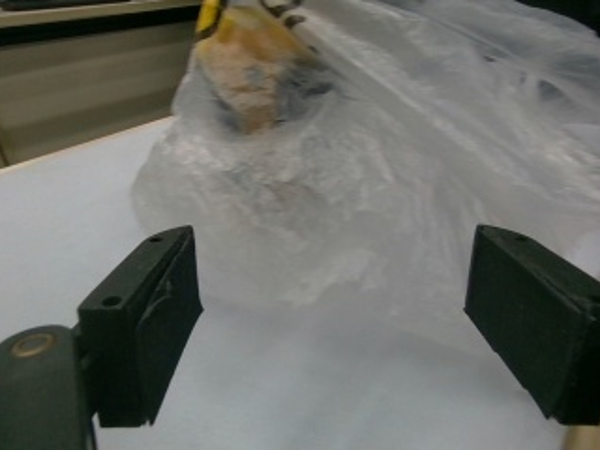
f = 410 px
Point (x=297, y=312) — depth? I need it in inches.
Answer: 9.6 inches.
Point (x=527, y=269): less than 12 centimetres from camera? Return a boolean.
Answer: true
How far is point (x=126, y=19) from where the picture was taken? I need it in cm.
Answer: Approximately 116.1 centimetres.
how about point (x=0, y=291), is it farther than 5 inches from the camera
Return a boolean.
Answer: true
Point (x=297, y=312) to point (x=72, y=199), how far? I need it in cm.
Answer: Around 24.6 centimetres.
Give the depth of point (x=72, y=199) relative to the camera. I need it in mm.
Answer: Roughly 361 millimetres.
